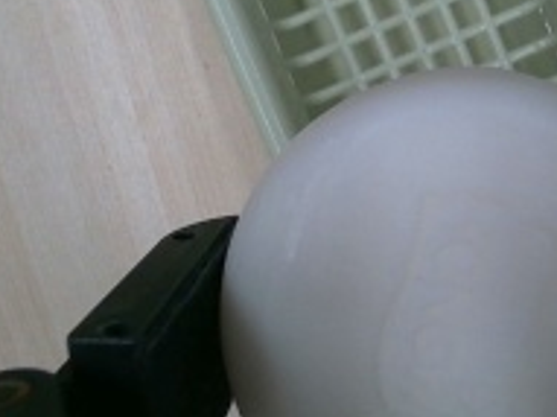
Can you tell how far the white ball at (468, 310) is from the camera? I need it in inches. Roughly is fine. Around 3 inches.
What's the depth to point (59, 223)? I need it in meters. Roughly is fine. Around 0.19 meters.
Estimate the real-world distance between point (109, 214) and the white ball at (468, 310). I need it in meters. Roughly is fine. Around 0.14 meters.
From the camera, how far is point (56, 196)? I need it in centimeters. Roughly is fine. Around 19 centimeters.
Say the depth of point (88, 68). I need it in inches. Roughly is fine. Around 7 inches.
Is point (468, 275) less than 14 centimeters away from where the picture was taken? Yep.
